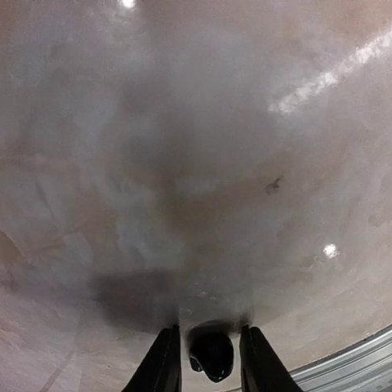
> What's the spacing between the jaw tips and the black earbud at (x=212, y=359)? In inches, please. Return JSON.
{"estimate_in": 0.3}
